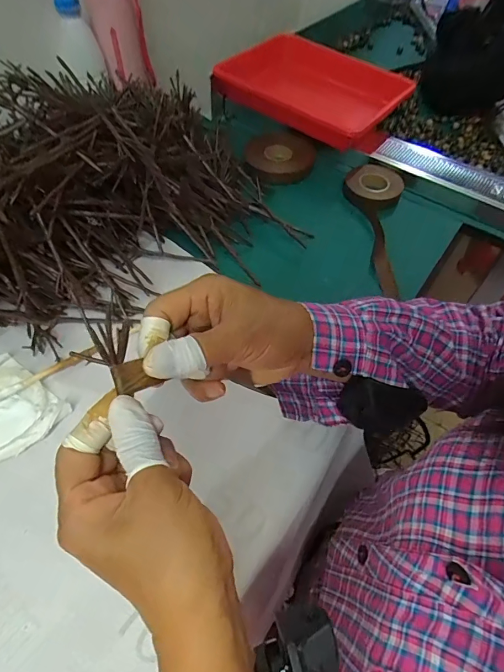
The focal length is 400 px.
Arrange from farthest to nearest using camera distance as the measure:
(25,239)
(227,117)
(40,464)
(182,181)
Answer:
(227,117) > (182,181) > (25,239) > (40,464)

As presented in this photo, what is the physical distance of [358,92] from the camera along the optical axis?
0.68 meters

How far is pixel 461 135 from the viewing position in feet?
2.22

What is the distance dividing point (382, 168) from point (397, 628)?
0.56 m

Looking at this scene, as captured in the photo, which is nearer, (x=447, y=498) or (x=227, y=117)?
(x=447, y=498)

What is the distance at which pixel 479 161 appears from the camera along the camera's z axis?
622 millimetres

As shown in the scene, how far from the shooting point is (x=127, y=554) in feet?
0.58

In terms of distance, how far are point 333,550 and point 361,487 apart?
0.15 m

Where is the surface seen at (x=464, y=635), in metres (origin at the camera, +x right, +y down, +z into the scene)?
(0.101, 0.143, 0.189)

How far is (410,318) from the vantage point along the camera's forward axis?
28.9 cm

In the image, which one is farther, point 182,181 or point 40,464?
point 182,181

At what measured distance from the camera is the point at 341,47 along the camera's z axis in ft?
2.94

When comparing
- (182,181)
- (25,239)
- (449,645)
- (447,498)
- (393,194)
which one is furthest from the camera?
(393,194)

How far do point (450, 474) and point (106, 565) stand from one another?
0.649 ft

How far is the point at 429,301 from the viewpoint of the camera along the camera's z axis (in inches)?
13.23

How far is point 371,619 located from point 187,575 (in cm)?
13.2

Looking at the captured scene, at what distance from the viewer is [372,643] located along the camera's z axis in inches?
8.71

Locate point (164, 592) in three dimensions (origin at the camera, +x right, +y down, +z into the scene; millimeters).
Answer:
(-40, 116, 178)

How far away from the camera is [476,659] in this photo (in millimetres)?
178

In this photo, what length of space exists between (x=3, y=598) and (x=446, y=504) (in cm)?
32.0

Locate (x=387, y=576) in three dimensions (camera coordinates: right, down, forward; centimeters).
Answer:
(8.3, 14.8, 24.4)

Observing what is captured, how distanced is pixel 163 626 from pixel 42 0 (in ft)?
2.32

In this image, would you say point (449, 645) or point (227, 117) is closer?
point (449, 645)
